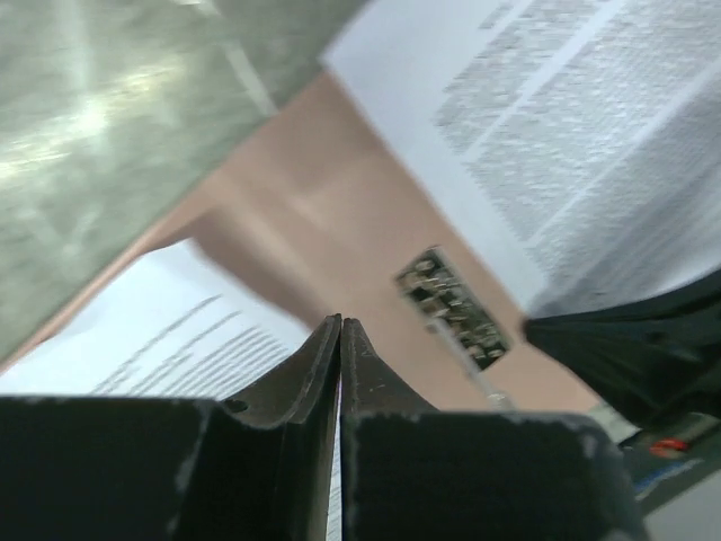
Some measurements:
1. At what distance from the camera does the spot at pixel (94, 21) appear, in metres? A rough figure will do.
Somewhere near 0.16 m.
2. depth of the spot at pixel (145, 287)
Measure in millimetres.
Roughly 206 mm from the viewpoint.
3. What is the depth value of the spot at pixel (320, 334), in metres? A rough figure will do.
It's roughly 0.12 m from the lens.
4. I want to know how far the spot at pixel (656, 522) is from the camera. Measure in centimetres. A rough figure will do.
Maybe 44 cm.
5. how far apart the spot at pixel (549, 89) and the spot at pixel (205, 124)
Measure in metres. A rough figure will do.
It comes to 0.16 m.
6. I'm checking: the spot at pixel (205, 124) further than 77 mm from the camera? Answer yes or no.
Yes.
